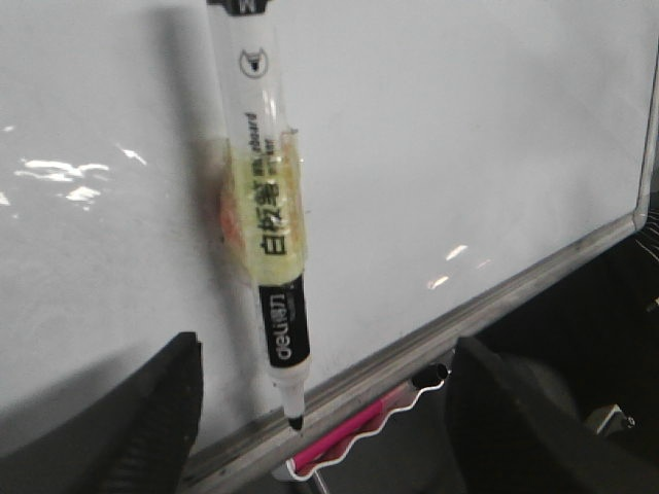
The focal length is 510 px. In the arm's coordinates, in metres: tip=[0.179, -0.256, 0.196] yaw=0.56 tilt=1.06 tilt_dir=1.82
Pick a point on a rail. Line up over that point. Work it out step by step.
Rail: pixel (494, 298)
Going straight down, the gripper lands at: (208, 441)
Error right in the image ≈ 0.149 m
Error up in the image ≈ 0.092 m
Image right, in the arm's axes = (cos(yaw), sin(yaw)) = (cos(0.56), sin(0.56)) = (0.847, 0.531)
Image up, in the arm's axes = (-sin(yaw), cos(yaw)) = (-0.531, 0.847)
Move = error right × image right + error up × image up = 0.149 × (0.847, 0.531) + 0.092 × (-0.531, 0.847) = (0.077, 0.157) m
Target = tip + move = (0.179, -0.256) + (0.077, 0.157) = (0.256, -0.099) m
Length of the move = √(0.077² + 0.157²) = 0.175 m
Lined up before moving (within 0.02 m)? 0.175 ≥ 0.02, so no
